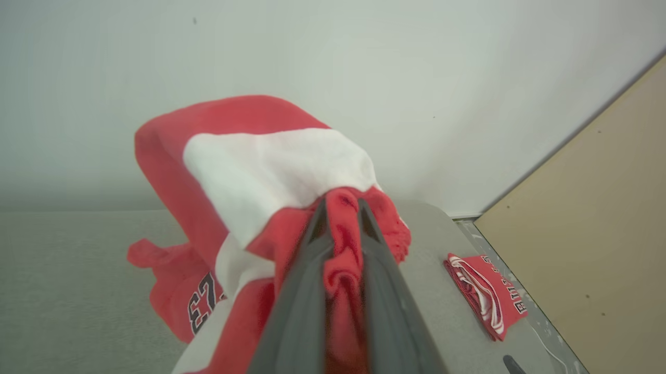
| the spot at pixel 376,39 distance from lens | 466 mm |
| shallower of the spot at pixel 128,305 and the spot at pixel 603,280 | the spot at pixel 128,305 |
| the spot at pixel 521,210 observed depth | 1239 mm |
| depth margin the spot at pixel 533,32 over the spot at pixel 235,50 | 198 mm |
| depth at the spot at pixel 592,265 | 1008 mm |
